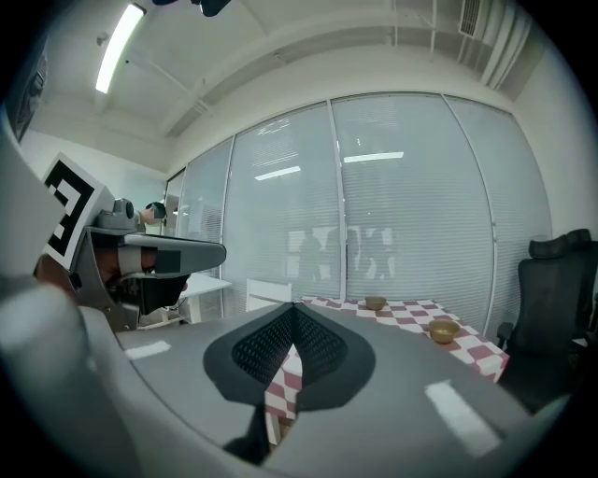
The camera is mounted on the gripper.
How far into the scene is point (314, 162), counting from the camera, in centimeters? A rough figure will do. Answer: 95 cm, roughly.
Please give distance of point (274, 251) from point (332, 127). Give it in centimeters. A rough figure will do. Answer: Roughly 105 cm in a straight line.
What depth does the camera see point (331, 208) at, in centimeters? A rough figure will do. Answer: Around 88 cm.
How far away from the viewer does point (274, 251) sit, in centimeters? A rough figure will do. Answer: That's 101 cm.
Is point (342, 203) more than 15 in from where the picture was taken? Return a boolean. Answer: true
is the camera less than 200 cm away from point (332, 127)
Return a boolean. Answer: true
